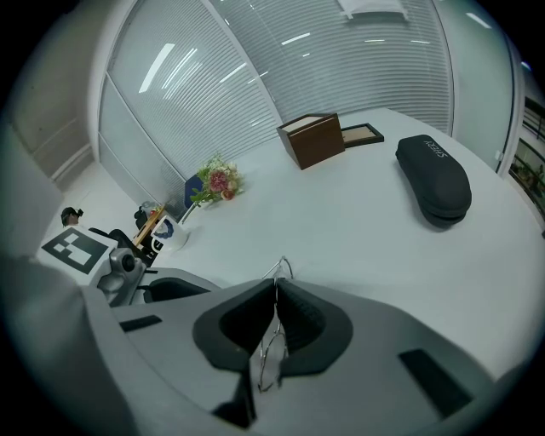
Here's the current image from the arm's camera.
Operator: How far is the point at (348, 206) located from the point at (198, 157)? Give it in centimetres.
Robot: 114.4 centimetres
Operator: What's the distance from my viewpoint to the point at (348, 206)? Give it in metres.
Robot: 0.176 metres
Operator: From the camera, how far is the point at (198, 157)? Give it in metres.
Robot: 0.914 metres
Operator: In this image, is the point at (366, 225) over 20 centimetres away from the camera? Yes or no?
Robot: No
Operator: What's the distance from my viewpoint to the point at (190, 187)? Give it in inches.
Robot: 41.5 inches
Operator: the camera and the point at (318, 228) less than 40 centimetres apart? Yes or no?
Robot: Yes
